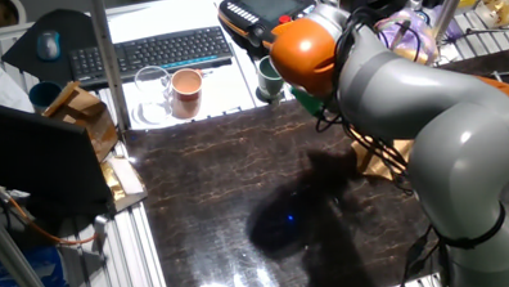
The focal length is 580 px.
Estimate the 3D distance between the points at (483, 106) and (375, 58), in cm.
21.0
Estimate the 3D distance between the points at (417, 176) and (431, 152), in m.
0.040
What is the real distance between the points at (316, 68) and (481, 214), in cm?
40.4
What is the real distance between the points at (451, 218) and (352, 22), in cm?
41.3
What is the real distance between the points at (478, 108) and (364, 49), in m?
0.239
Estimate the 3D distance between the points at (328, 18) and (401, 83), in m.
0.239
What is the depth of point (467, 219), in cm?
80.7
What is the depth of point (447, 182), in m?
0.773
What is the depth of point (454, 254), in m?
0.902
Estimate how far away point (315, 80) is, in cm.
105.3
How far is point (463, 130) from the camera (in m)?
0.777
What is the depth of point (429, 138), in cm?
79.7
